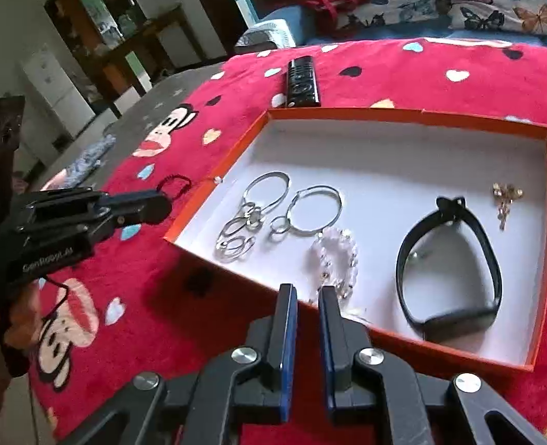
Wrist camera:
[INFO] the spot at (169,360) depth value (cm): 23.1
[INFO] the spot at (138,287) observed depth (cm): 30.0
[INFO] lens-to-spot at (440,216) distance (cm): 19.2
